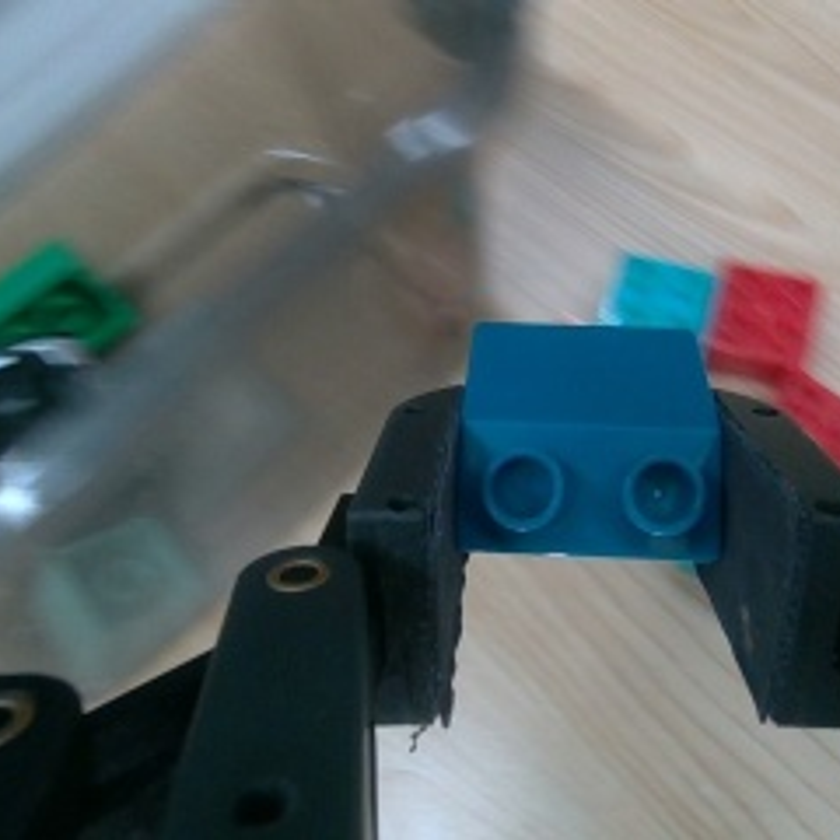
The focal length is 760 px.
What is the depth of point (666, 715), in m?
0.218
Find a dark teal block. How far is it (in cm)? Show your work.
Pixel: (586, 481)
Opposite edges: (464, 437), (719, 445)
Apparent size = √((719 − 464)² + (445 − 437)²) = 255 px
Physical size ≈ 3.2 cm
Distance = focal length × physical size / apparent size = 760 × 3.2 / 255 = 9.5 cm
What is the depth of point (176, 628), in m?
0.241
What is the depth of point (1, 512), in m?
0.260
